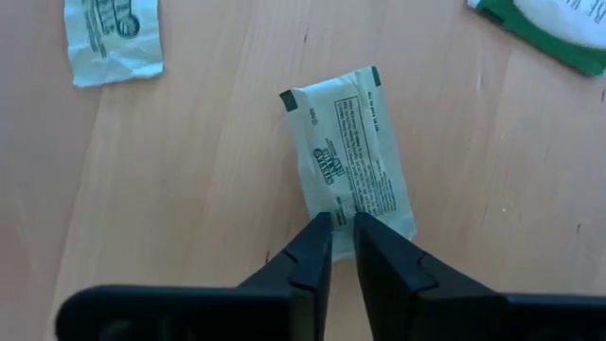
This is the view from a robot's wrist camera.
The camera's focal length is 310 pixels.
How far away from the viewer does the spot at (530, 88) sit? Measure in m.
0.090 m.

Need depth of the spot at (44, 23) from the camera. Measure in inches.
3.7 in.

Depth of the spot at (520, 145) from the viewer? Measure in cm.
9.1 cm.

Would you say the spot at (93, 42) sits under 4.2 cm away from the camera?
No.

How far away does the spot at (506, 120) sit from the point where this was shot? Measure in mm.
91 mm.

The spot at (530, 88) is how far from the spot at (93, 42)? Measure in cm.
13.3 cm.

